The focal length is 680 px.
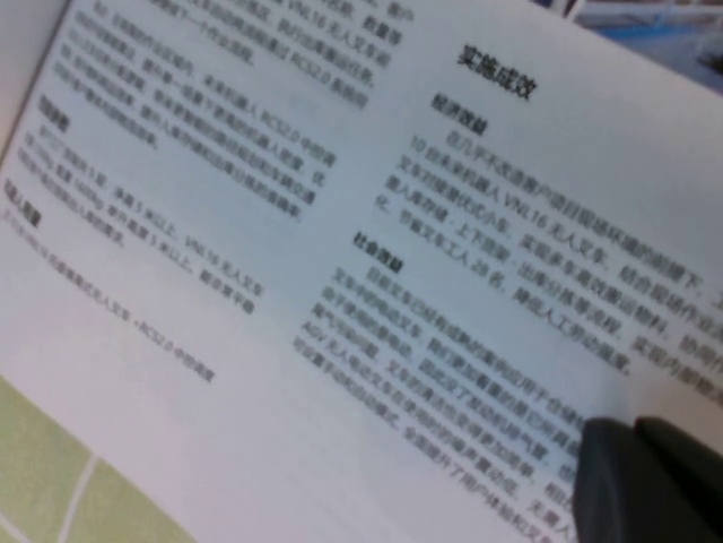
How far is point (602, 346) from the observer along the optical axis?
0.129 m

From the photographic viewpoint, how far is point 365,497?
0.146 meters

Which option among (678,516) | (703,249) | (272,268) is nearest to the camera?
(678,516)

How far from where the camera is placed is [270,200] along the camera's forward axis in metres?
0.150

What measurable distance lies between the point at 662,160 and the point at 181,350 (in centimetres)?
10.9

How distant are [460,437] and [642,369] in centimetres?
3.7

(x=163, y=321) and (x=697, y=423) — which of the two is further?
(x=163, y=321)

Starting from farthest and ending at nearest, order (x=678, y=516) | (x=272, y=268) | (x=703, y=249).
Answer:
(x=272, y=268) → (x=703, y=249) → (x=678, y=516)

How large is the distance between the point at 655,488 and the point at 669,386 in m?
0.039

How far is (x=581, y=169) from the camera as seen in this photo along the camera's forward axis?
0.428 feet

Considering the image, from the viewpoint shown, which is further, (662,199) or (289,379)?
(289,379)

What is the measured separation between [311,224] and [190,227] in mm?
29

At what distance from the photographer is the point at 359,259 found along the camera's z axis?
0.144 m

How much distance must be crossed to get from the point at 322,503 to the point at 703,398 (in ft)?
0.260

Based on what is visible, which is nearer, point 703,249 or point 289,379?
point 703,249

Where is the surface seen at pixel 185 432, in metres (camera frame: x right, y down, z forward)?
(-0.041, 0.034, 0.161)

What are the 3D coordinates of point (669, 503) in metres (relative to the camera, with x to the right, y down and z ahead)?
(0.039, 0.027, 0.087)

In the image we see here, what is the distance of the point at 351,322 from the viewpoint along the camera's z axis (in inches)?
5.72

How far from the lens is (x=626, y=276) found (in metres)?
0.128

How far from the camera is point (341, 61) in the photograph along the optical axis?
0.475ft

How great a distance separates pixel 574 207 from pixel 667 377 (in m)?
0.035

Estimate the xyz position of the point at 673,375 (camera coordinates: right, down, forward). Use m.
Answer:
(0.057, 0.016, 0.125)

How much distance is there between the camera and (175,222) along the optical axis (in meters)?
0.157
